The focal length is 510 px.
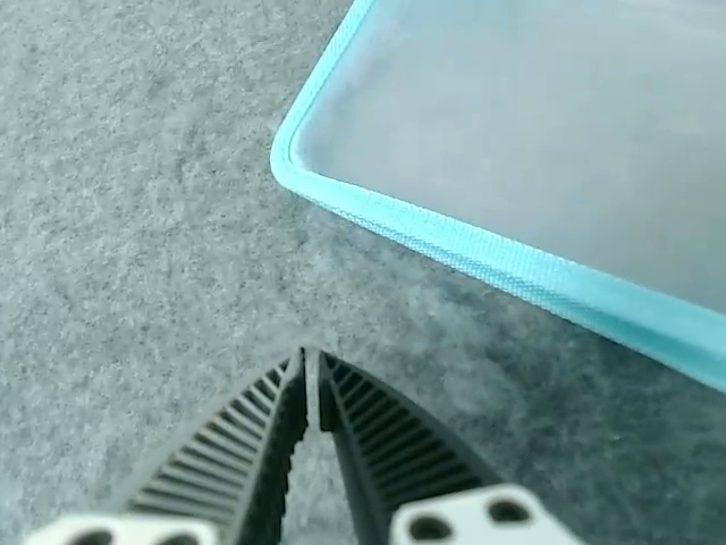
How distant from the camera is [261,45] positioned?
232 millimetres

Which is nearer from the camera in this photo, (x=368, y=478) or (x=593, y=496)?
(x=368, y=478)

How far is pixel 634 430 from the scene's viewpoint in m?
0.130

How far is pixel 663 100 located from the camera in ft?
0.501

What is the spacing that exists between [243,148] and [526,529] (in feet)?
0.608

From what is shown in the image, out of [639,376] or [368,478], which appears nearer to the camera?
[368,478]

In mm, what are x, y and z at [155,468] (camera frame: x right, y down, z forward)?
(-35, 32, 87)

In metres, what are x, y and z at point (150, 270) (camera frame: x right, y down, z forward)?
(-0.087, -0.003, 0.211)

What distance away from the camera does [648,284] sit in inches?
5.42

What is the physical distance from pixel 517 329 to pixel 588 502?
0.047 meters

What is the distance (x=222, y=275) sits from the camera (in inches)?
7.76

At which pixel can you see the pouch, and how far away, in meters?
[533, 126], 0.165 meters

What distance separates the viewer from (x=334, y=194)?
0.573ft

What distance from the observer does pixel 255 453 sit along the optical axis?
9.0 centimetres

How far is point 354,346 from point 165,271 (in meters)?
0.092

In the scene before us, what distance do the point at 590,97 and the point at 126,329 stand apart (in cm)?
18.9

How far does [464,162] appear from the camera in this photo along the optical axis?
0.170 meters

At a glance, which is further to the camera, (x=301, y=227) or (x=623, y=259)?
(x=301, y=227)
